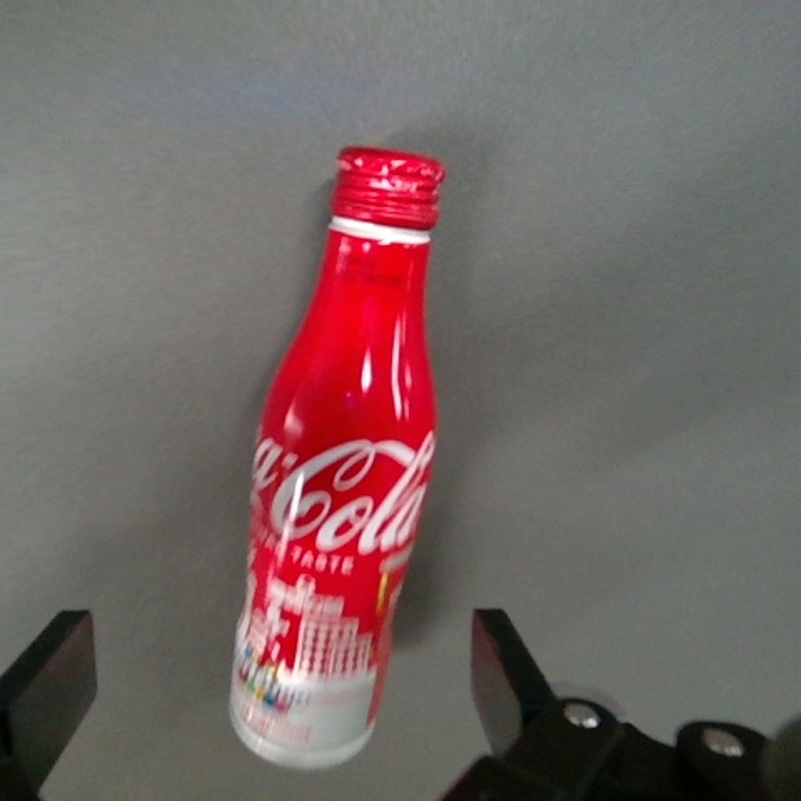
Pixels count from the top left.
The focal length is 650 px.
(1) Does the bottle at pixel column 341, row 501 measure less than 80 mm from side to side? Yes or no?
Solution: Yes
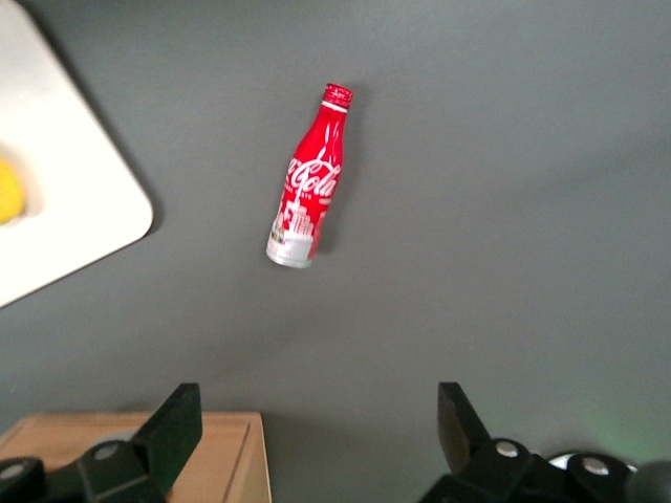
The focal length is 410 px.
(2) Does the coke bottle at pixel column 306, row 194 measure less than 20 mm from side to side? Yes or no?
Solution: No
